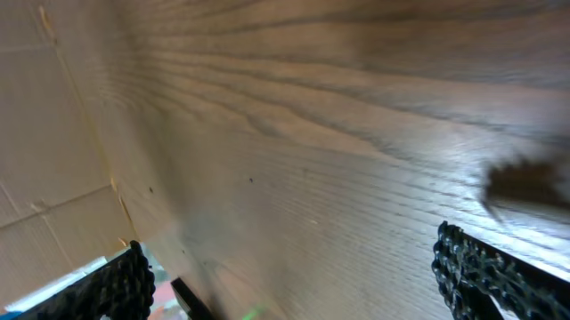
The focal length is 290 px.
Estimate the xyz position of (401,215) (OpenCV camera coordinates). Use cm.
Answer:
(5.2, 2.5, 12.7)

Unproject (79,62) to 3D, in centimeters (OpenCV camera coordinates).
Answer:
(-39.4, -18.7, 55.7)

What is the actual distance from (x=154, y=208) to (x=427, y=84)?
532mm

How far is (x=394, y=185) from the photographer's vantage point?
124 millimetres

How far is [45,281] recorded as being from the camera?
0.79 m

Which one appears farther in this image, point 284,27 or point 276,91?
point 276,91

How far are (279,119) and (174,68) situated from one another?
5.20 inches

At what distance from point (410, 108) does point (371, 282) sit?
101mm

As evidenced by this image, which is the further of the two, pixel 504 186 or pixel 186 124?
pixel 186 124

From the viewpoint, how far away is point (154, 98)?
31.0cm

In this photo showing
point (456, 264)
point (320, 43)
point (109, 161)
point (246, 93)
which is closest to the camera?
point (456, 264)

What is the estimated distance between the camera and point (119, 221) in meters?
0.88

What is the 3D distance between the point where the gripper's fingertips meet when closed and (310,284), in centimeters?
13.0

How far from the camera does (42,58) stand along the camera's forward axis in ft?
2.26

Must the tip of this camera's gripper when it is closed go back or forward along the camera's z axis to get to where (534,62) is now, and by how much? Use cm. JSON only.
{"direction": "back", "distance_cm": 1.8}

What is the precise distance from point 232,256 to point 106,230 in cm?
73.7

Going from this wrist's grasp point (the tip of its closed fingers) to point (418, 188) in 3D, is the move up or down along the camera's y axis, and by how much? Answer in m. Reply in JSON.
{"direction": "up", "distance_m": 0.023}

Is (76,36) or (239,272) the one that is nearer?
(239,272)

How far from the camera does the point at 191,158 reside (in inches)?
11.62

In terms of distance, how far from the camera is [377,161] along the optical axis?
0.414ft

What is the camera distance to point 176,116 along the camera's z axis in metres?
0.28

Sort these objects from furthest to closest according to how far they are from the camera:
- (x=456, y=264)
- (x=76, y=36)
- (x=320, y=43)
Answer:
(x=76, y=36) > (x=320, y=43) > (x=456, y=264)

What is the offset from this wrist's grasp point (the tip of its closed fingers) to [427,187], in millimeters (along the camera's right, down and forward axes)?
(57, -24, 18)

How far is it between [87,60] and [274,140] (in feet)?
1.59

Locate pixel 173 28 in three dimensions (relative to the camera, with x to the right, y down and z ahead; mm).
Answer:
(-84, -101, 221)

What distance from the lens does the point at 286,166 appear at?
0.581 ft

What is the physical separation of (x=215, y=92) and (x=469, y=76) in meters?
0.16
